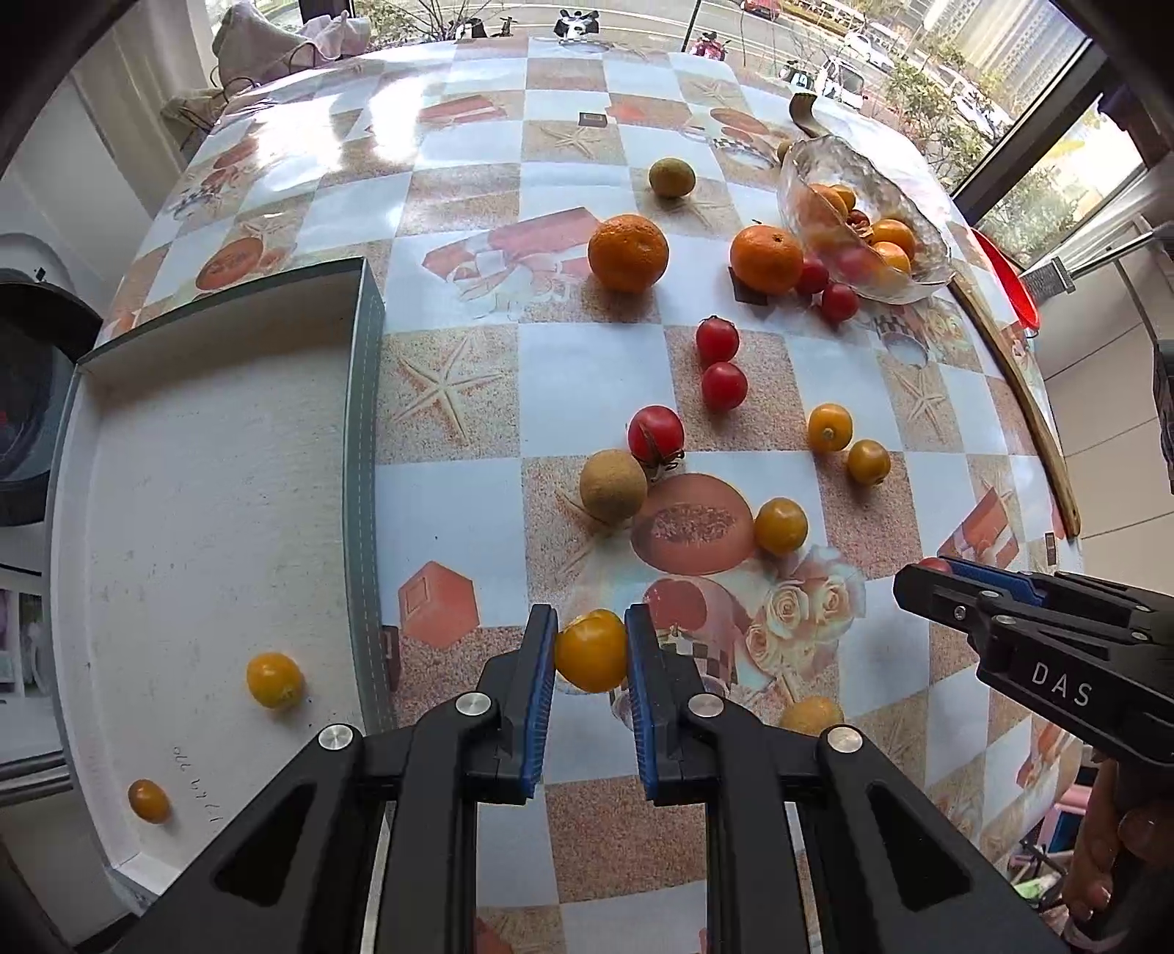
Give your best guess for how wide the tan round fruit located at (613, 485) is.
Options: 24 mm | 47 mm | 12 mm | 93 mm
24 mm
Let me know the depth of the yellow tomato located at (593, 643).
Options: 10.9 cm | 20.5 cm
10.9 cm
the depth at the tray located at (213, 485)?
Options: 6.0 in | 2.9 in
6.0 in
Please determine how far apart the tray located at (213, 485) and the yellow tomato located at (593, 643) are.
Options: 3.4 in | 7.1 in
7.1 in
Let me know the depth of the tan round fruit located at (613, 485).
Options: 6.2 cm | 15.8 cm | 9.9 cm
15.8 cm
